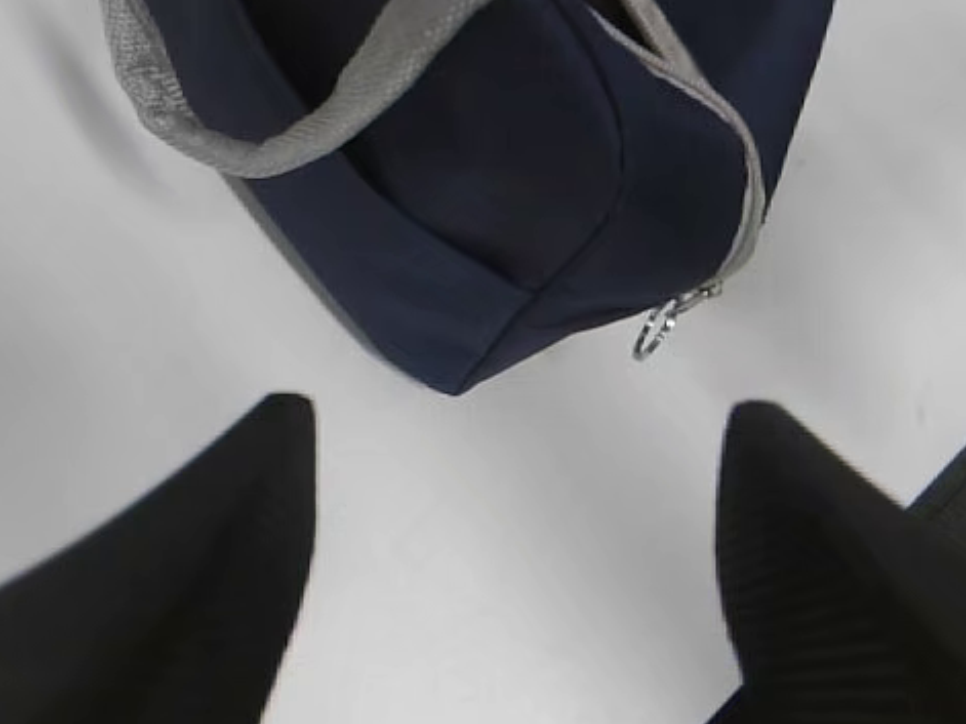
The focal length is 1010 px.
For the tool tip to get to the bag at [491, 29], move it 0.3 inches left, 1.4 inches up and 5.0 inches forward.
